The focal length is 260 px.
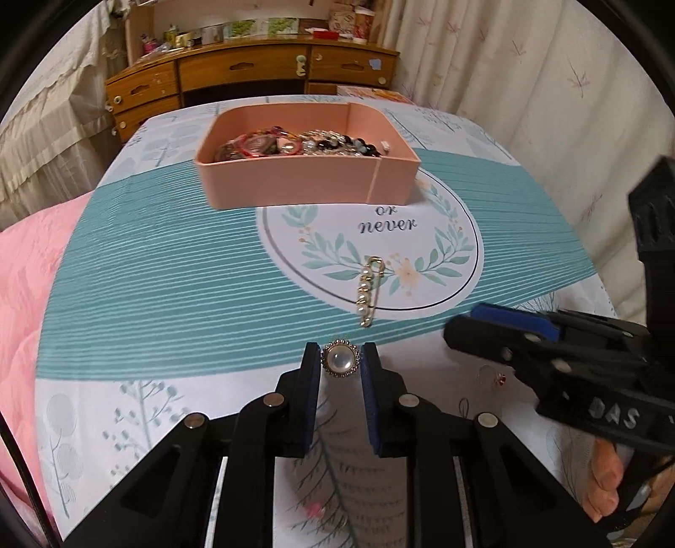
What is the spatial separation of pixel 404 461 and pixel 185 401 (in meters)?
0.13

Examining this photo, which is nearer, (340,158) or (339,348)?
(339,348)

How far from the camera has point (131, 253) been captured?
0.529 feet

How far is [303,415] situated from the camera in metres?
0.07

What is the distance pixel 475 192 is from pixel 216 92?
100.2 centimetres

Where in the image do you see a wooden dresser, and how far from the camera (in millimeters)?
(252, 71), 670 millimeters

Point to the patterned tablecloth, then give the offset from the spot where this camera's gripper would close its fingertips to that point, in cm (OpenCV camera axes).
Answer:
(168, 269), offset (-12.1, -4.6, 2.9)

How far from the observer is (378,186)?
20.2 cm

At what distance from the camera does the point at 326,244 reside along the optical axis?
0.612 feet

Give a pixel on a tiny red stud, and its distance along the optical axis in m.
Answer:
(501, 379), 0.147 m

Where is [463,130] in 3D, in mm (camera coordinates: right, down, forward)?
(240, -295, 382)

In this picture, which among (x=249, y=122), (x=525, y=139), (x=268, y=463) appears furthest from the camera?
(x=525, y=139)

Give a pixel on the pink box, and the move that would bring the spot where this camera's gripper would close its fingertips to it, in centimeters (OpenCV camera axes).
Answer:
(295, 185), offset (-3.1, -11.2, 5.8)

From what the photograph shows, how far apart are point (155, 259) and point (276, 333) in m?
0.11

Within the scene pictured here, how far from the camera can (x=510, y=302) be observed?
7.20 inches

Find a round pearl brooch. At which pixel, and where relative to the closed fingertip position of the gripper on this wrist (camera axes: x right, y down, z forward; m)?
[339, 361], offset (0.002, 0.003, -0.004)

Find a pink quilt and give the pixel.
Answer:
(25,295)

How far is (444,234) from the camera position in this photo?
211 millimetres

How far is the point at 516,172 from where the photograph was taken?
0.33 metres

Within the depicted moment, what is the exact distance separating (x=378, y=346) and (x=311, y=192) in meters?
0.13

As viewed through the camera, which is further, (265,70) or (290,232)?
(265,70)

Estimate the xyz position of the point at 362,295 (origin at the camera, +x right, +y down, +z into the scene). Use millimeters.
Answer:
(17, 6, 166)

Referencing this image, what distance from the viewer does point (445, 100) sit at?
609 millimetres
